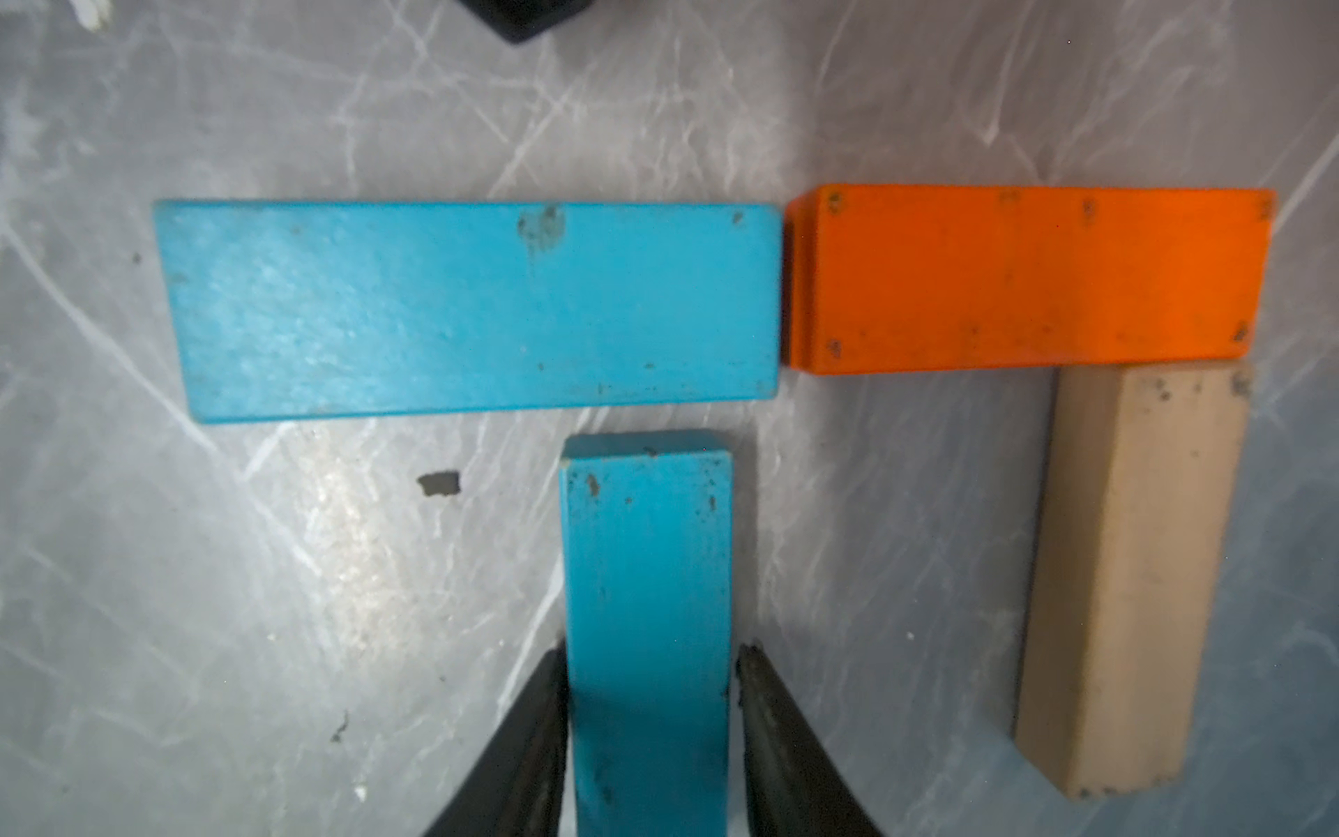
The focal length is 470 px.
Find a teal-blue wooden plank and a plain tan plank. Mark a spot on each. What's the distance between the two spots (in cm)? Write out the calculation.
Teal-blue wooden plank: pixel (644, 549), depth ≈ 8.0 cm
Plain tan plank: pixel (1138, 571), depth ≈ 9.5 cm
Gap in the image plane ≈ 10.0 cm
Depth gap = 9.5 - 8.0 = 1.5 cm
Straight-line distance = √(gap in the image plane² + depth gap²) = √(10.0² + 1.5²) = 10.1 cm
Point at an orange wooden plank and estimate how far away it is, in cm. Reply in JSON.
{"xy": [1028, 279], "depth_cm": 8.1}
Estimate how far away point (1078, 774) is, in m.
0.101
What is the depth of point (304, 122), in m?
0.077
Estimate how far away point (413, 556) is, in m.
0.090
